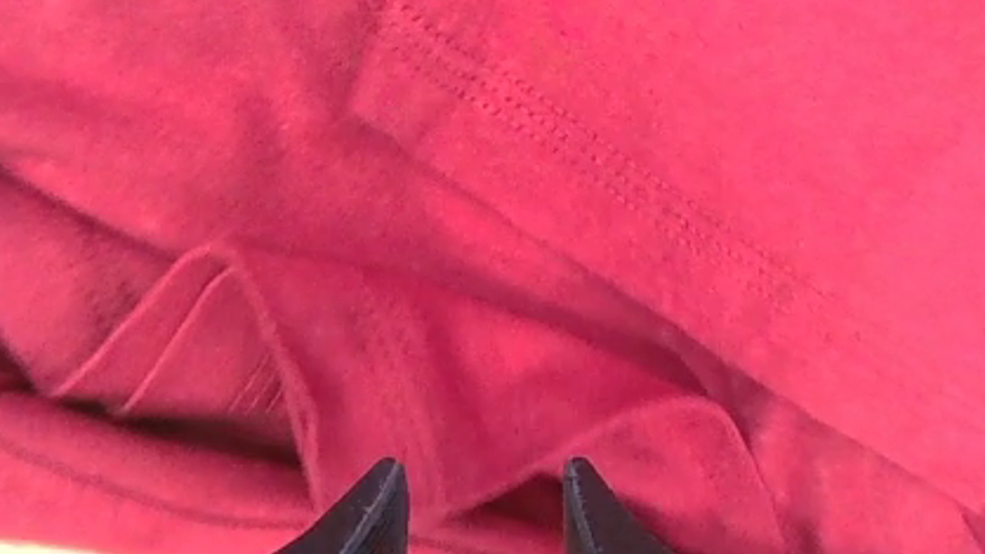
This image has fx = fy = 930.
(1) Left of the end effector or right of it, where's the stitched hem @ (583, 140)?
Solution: right
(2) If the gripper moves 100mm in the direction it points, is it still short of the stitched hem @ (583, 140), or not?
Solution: no
